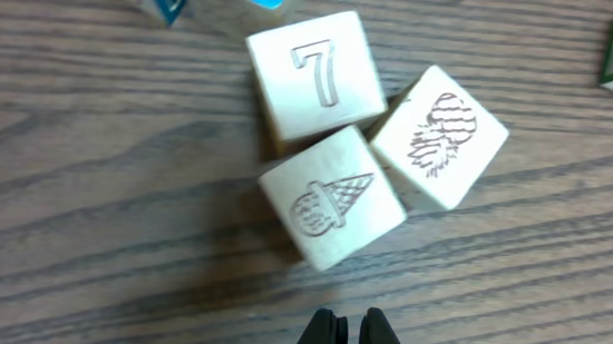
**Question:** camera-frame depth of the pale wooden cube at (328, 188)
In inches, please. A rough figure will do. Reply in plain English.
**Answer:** The distance from the camera to the pale wooden cube at (328, 188) is 4 in.

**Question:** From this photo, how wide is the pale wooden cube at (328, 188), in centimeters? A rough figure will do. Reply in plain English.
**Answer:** From the image, the width of the pale wooden cube at (328, 188) is estimated at 3 cm.

